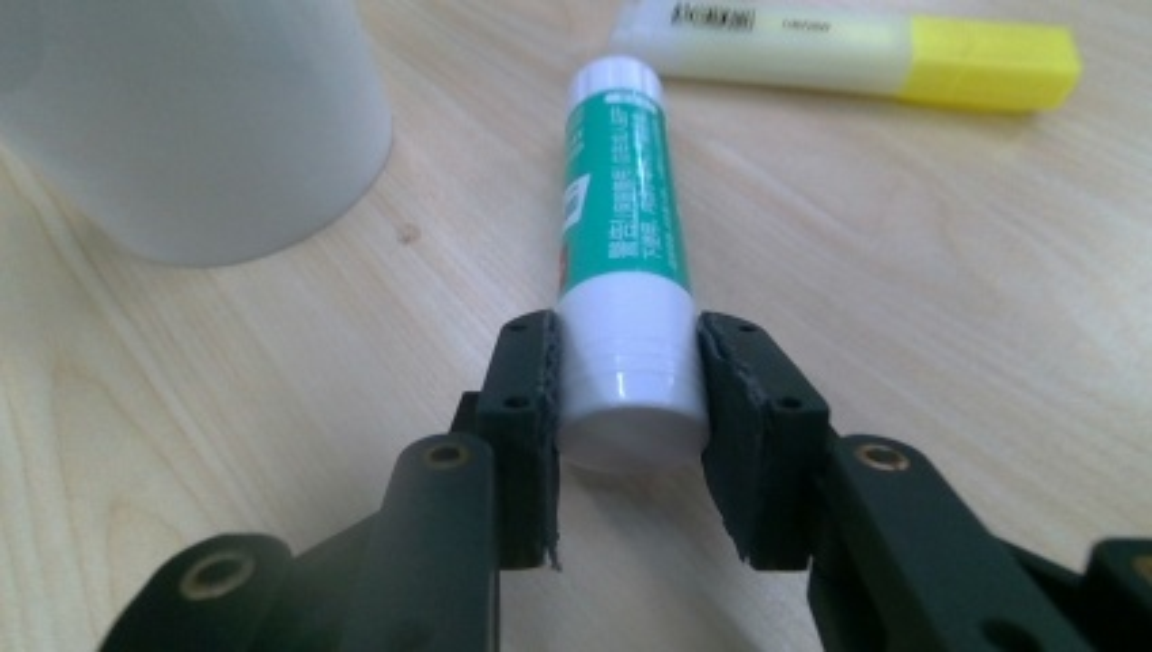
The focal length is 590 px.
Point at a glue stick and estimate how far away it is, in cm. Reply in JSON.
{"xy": [634, 414], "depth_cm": 8.4}
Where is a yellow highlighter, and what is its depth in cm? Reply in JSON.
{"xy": [946, 61], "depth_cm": 15.3}
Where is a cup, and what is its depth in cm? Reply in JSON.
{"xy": [194, 110], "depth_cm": 11.3}
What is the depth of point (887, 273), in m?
0.137
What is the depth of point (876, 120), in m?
0.164
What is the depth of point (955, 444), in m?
0.115
